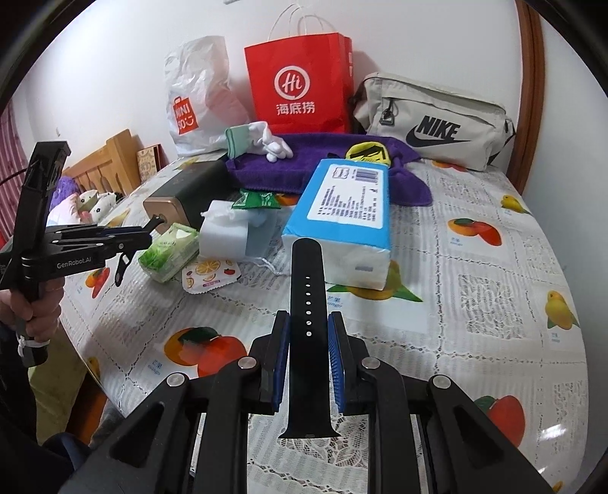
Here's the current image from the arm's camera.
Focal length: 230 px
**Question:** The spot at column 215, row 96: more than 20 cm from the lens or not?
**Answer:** yep

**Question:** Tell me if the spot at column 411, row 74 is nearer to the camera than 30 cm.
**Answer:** nope

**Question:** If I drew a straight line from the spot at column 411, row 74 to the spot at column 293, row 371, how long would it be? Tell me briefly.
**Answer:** Just about 66.1 cm.

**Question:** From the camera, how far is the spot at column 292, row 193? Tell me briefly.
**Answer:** I'd estimate 34.1 cm.

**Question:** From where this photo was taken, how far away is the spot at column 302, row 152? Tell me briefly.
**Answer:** Somewhere near 46.0 cm.

